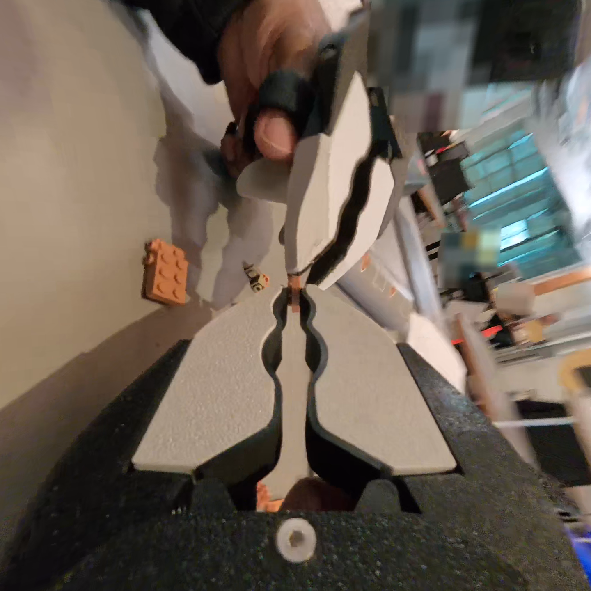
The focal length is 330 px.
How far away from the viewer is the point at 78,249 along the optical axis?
137 mm

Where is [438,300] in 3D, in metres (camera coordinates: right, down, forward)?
(0.304, 0.014, 0.703)

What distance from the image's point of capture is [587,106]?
4.839 metres

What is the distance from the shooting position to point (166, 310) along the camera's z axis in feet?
0.525

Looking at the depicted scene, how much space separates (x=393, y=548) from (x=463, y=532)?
0.56 inches

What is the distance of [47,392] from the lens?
11.0cm

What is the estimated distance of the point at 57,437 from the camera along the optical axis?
0.108 metres

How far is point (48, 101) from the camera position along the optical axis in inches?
5.94

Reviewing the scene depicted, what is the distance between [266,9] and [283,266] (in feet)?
0.488

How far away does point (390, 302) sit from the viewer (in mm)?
333

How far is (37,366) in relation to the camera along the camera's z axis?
0.364 ft

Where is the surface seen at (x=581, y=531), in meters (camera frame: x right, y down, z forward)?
(2.452, 2.040, 2.728)

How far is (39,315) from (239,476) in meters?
0.099

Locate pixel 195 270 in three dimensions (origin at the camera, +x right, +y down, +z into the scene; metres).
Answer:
(-0.055, -0.013, 0.185)

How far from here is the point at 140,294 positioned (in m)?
0.152
